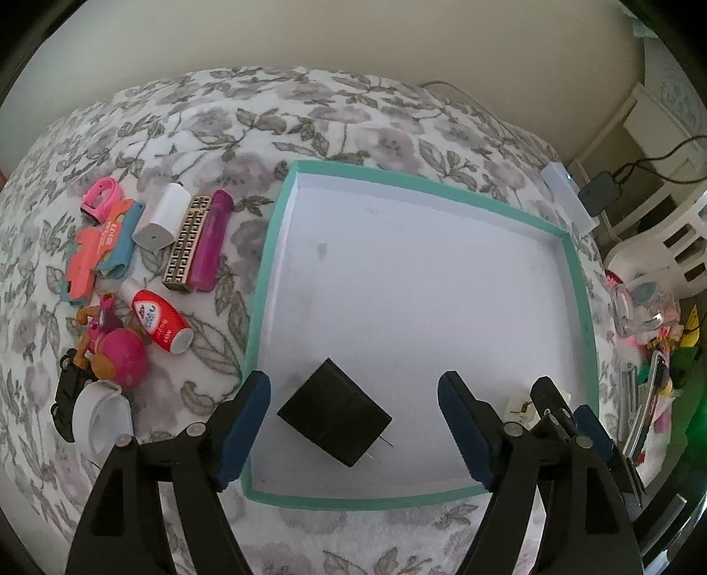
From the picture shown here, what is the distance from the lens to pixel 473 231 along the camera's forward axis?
0.228 meters

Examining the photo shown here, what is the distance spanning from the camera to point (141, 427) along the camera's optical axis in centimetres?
13.4

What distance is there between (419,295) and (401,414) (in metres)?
0.087

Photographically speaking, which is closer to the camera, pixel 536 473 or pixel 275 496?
pixel 536 473

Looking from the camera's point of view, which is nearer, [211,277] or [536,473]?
[536,473]

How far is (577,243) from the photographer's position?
27.0 centimetres

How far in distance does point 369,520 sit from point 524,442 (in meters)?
0.135

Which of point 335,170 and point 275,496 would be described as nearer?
point 275,496

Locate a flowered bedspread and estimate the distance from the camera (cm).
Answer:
[345, 115], 26.3 cm

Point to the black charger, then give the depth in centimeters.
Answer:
[333,417], 13.3 centimeters

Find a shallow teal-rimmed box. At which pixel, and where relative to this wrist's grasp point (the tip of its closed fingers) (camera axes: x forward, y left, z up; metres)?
(575,283), offset (0.085, -0.236, 0.056)

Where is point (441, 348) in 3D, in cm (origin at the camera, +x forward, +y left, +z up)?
(18.7, -6.4, -3.2)

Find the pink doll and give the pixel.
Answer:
(120, 354)

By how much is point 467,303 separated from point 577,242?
0.805 ft

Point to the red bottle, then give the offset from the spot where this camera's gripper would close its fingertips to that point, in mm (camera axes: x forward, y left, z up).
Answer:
[158, 320], offset (13, 125, 24)

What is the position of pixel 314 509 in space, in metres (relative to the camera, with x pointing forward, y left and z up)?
(0.115, 0.020, -0.111)

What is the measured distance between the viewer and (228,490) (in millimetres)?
133

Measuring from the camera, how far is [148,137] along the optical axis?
21.8 cm

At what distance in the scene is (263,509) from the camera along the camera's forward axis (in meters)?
0.132

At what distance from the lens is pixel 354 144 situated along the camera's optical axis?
0.245 metres

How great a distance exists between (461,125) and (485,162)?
7.9cm

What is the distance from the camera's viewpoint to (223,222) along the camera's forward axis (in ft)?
0.616
